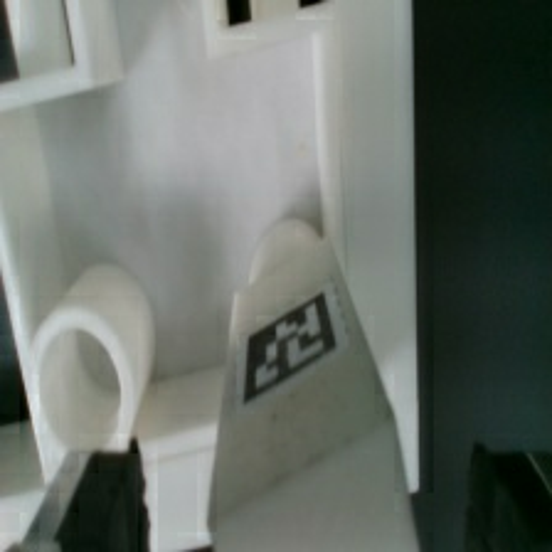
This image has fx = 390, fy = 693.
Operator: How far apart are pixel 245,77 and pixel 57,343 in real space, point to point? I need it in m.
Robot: approx 0.080 m
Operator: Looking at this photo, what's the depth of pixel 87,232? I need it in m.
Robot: That's 0.140 m.
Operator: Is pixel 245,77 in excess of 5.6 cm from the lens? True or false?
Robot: true
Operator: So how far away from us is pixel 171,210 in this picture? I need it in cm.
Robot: It's about 14.0 cm away.
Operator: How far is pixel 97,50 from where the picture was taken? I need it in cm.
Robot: 11.4 cm.
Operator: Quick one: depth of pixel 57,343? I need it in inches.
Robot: The depth is 5.1 in.
